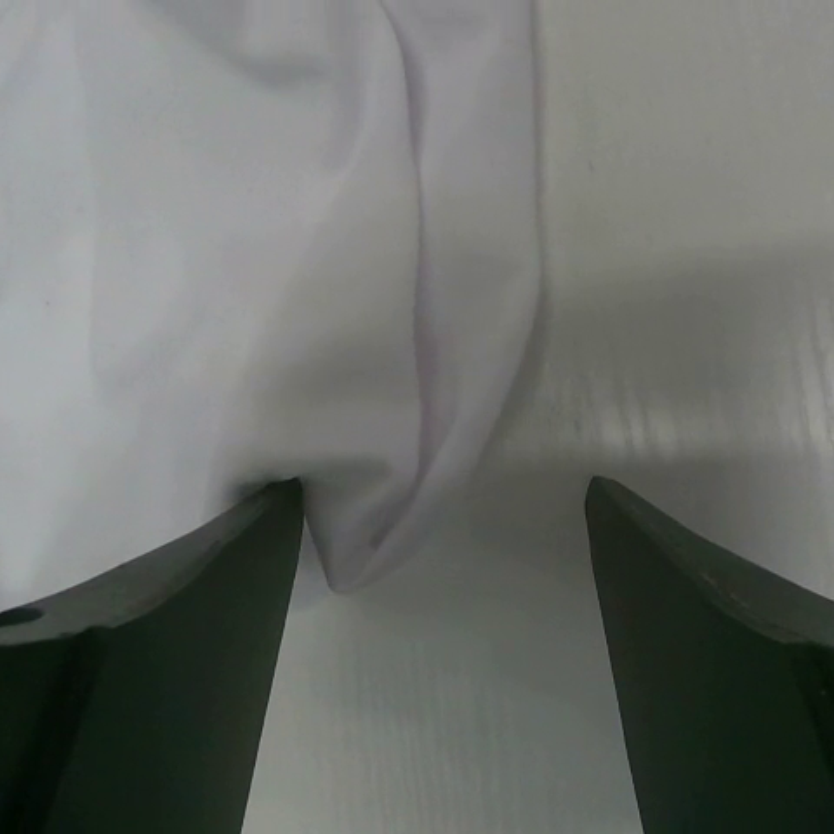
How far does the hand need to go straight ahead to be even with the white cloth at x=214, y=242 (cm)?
About 7.0 centimetres.
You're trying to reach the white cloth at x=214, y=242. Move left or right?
Hmm, left.
